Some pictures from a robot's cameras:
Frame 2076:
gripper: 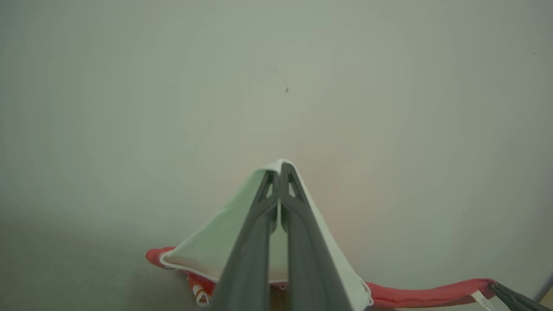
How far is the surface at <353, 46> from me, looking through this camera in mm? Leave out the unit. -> 339
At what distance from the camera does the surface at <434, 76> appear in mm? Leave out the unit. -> 402
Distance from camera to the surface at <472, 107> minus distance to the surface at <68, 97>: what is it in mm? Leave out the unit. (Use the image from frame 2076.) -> 192
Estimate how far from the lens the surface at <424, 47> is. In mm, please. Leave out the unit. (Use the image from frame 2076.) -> 380
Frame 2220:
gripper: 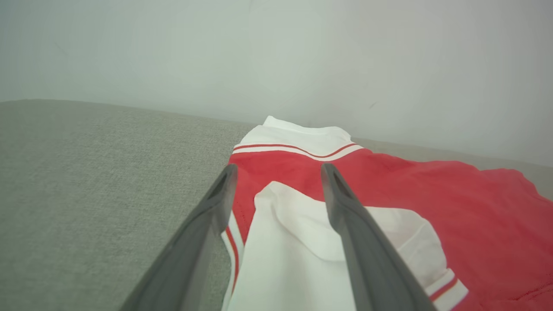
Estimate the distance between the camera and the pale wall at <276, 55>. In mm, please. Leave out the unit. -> 353
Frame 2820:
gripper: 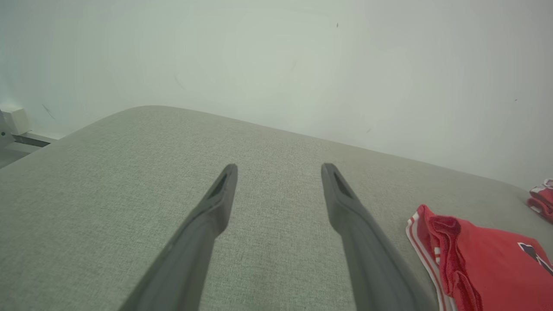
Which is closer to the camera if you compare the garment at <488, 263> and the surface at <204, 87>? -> garment at <488, 263>
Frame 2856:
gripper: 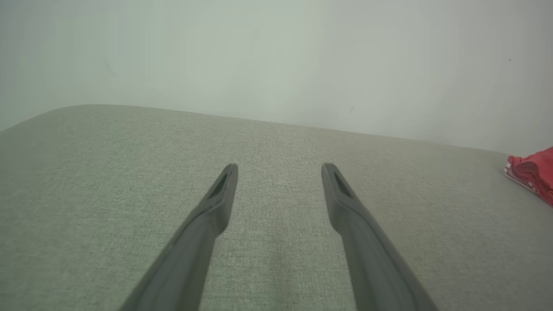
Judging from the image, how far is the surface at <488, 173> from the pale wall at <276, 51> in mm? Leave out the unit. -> 469
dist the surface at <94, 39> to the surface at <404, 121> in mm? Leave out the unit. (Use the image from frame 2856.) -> 773
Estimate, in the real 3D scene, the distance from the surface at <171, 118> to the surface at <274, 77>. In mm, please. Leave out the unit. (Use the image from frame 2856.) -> 263
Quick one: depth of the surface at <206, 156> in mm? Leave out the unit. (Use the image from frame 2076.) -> 316
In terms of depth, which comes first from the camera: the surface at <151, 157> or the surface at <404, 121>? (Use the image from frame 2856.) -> surface at <151, 157>
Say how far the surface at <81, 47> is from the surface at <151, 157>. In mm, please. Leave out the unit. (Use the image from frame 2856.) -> 414
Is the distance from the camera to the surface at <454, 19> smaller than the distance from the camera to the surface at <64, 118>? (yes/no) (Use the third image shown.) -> yes
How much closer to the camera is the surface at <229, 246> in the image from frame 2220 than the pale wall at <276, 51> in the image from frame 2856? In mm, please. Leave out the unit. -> 318
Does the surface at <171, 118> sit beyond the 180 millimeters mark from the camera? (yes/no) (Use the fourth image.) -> yes
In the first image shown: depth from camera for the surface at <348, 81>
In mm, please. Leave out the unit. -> 350
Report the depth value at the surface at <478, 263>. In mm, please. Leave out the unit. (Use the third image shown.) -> 206
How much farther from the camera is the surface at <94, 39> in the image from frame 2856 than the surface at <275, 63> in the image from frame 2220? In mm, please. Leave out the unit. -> 54
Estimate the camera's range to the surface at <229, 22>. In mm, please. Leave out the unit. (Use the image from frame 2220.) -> 318
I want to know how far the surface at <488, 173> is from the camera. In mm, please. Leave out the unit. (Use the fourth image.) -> 349
